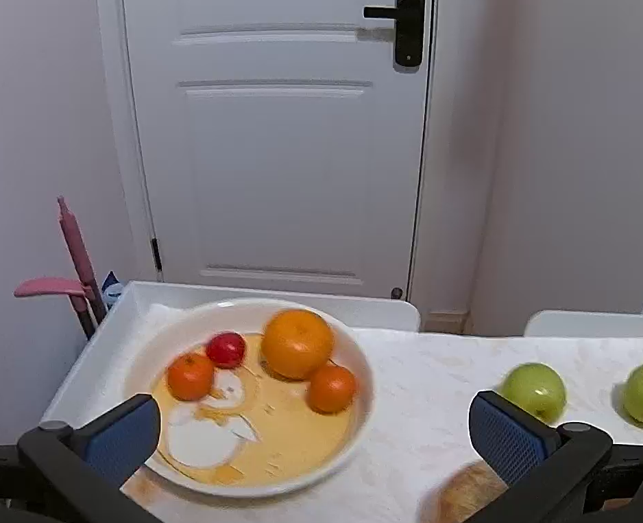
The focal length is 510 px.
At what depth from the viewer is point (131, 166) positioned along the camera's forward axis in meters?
1.337

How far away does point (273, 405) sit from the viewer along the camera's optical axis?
0.388 m

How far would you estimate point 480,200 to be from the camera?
51.70 inches

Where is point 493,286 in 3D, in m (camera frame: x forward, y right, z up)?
(1.251, 0.436, -0.061)

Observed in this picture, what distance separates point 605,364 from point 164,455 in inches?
15.58

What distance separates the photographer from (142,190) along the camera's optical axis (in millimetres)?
1384

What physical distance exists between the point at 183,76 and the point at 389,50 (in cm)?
51.2

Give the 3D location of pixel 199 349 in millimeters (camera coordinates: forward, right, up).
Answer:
(432, -106, -76)

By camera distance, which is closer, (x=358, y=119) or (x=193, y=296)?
(x=193, y=296)

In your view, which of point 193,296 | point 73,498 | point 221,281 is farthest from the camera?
point 221,281

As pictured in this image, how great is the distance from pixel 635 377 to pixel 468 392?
148 millimetres

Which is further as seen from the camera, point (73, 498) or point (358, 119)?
point (358, 119)

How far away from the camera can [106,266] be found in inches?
51.38

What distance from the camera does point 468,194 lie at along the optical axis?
130.7 centimetres

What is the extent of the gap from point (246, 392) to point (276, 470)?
0.261 ft

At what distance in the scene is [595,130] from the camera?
66.0cm

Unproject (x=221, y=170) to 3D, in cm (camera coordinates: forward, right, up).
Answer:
(133.7, -26.7, 24.3)

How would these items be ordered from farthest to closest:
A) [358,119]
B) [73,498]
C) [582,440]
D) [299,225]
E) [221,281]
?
[221,281] > [299,225] > [358,119] > [582,440] > [73,498]

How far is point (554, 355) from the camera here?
439mm

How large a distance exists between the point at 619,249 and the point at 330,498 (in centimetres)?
49.7

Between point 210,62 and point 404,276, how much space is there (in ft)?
2.610

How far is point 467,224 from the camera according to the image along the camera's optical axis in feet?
4.453

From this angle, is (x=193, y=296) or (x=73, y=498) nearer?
(x=73, y=498)
